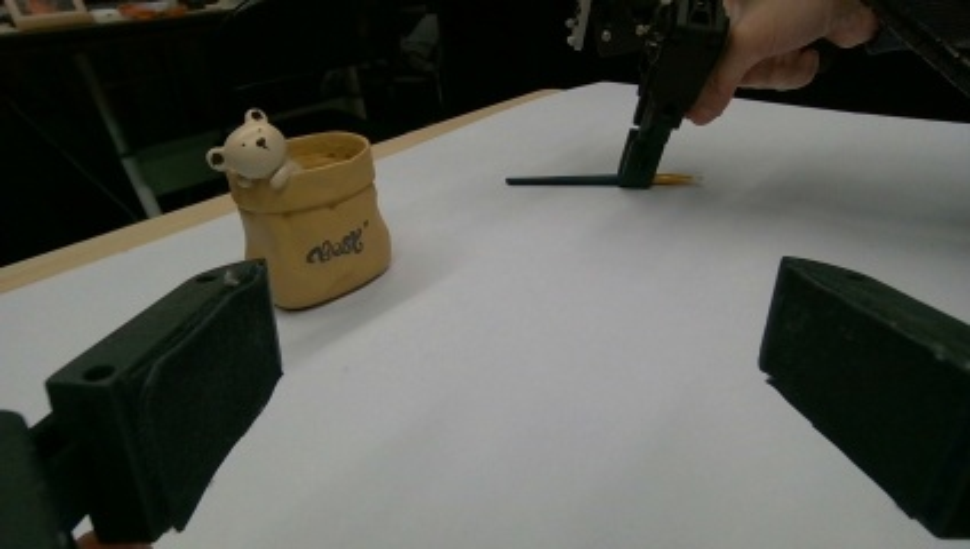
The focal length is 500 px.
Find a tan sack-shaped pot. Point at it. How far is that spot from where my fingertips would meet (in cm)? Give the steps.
Where the fingertips would meet: pixel (529, 283), depth ~ 11.2 cm
Tan sack-shaped pot: pixel (314, 227), depth ~ 25.8 cm
Forward = object depth - fingertip depth = 25.8 - 11.2 = 14.6 cm
Right of the fingertips ~ -9.8 cm
Down from the fingertips ~ -2.7 cm
Straight-line distance = sqrt(forward**2 + right**2 + down**2) = sqrt(14.6**2 + (-9.8)**2 + (-2.7)**2) = 17.8 cm
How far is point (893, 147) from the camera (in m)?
0.43
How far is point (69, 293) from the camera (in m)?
0.31
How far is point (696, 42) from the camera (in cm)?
28.7
